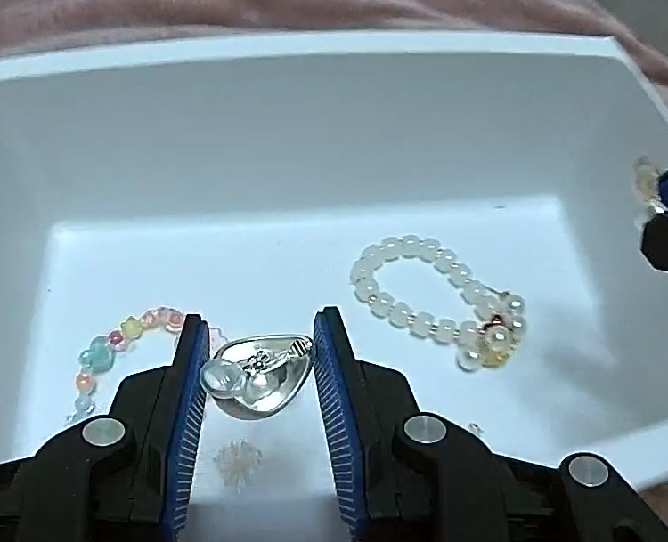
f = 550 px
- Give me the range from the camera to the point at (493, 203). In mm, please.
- I'd say 286 millimetres.
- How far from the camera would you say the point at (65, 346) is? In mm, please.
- Estimated at 225 millimetres.
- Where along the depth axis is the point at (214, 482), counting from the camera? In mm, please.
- Somewhere near 201 millimetres.
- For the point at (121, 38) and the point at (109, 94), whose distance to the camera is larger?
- The point at (121, 38), it's more distant.
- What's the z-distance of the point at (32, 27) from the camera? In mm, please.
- 315 millimetres, roughly.
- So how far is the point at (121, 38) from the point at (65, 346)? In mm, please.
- Somewhere around 209 millimetres.
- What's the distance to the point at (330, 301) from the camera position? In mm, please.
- Somewhere near 251 millimetres.
